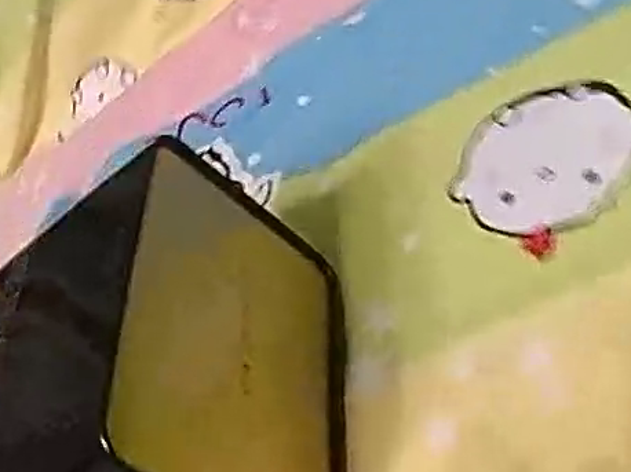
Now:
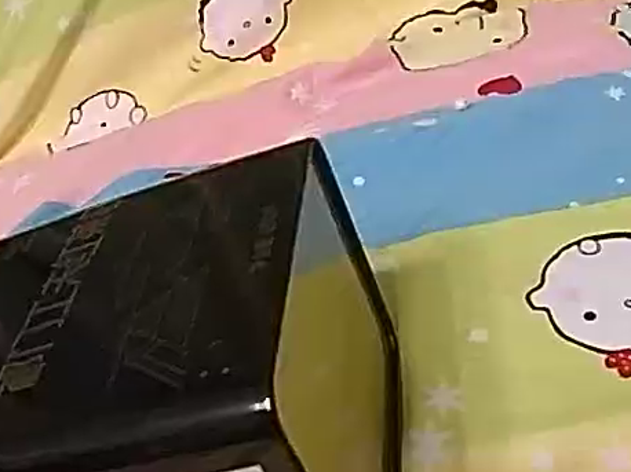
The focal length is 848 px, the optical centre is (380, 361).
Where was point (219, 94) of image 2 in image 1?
[190, 34]
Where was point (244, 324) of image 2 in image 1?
[95, 365]
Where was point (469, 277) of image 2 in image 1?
[399, 180]
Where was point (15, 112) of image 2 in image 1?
[22, 111]
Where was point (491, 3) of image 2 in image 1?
out of view
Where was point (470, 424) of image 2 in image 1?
[403, 342]
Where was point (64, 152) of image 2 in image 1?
[72, 136]
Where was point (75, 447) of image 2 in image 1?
out of view
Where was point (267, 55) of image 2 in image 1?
out of view
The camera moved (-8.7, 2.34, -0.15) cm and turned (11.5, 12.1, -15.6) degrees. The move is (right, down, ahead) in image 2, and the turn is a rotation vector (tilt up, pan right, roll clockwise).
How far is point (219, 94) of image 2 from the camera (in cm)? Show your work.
In image 1: (190, 34)
Lens distortion: too large to triangulate
Estimated depth ≈ 53.5 cm
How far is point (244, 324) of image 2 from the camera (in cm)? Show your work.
In image 1: (95, 365)
Lens distortion: too large to triangulate
Estimated depth ≈ 18.8 cm
